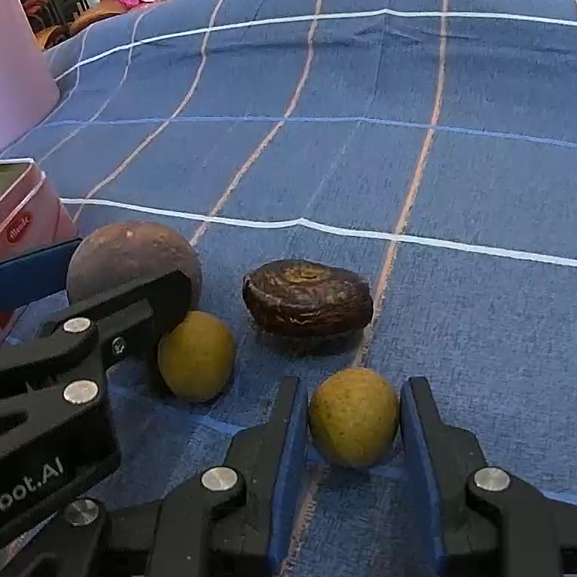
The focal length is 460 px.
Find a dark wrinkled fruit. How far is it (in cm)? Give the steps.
Location: (309, 297)
Edges: (243, 298), (372, 298)
Size in the image = 372 - 243 = 129 px
True size ≈ 4.1 cm
Distance = focal length · true size / size in the image = 460 · 4.1 / 129 = 14.6 cm
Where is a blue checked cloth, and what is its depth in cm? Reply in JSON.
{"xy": [494, 176], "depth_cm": 20.6}
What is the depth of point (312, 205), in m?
0.20
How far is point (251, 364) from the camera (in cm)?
15.1
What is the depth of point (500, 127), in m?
0.23
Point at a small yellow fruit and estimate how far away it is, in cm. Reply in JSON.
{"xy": [354, 416], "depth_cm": 11.4}
